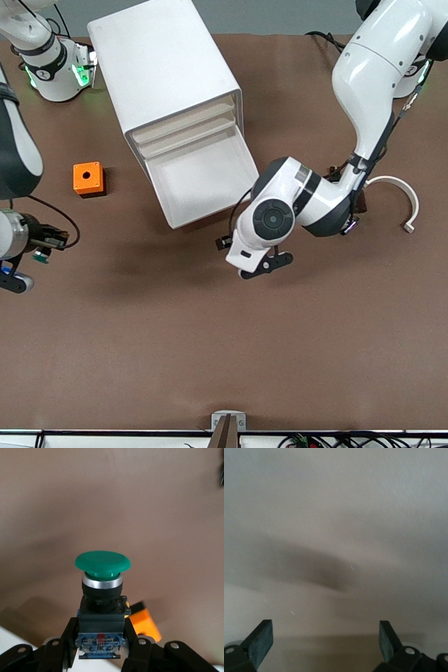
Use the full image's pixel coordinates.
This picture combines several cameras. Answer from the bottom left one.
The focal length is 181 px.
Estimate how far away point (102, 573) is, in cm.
11.5
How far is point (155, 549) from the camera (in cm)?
38.2
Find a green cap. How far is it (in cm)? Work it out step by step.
Position in the image: (102, 563)
Edges: (75, 560), (129, 568)
Size in pixels = sqrt((129 - 75)^2 + (568 - 560)^2) = 55 px
Real size ≈ 3.7 cm
Distance from the camera = focal length * real size / size in pixels = 181 * 3.7 / 55 = 12.2 cm
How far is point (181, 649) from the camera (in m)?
0.105
